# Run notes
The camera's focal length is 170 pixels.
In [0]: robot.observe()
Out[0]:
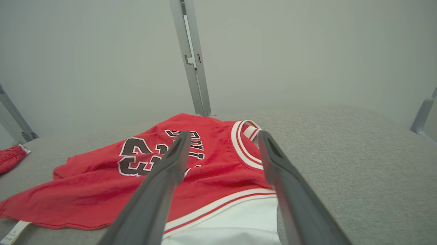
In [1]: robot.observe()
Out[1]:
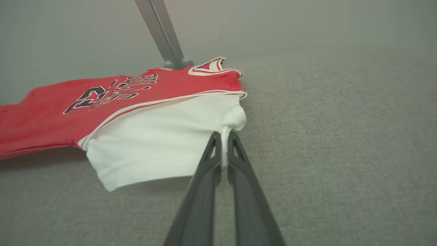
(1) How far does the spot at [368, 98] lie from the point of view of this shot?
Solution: ~7.8 in.
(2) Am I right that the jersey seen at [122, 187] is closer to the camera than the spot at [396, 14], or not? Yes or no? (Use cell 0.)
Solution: Yes.
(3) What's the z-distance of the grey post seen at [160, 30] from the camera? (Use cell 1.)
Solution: ~20.0 in.
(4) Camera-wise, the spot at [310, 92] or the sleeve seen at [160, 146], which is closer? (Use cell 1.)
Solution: The sleeve seen at [160, 146].
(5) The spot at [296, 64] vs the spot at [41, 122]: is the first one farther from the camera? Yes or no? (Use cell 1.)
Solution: Yes.
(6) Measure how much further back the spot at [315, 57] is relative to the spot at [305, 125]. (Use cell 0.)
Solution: ~10.4 in.
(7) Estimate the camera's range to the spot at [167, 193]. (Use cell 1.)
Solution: ~6.3 in.
